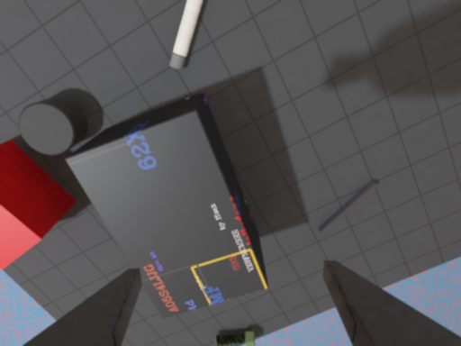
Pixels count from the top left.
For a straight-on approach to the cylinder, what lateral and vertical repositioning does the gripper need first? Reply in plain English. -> Go 0.135 metres left and 0.020 metres up.
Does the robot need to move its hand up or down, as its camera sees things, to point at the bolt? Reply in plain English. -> Down.
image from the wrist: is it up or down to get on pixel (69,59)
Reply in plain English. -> Should be up.
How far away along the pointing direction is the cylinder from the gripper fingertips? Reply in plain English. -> About 0.148 metres.
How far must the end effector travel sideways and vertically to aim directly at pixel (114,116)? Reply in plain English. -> 0.097 metres left and 0.021 metres up to line up with pixel (114,116).
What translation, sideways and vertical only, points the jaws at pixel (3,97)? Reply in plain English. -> Correction is 0.187 metres left and 0.038 metres up.
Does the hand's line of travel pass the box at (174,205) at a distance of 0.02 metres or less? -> no
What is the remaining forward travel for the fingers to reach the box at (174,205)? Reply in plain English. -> That'd be 0.100 metres.
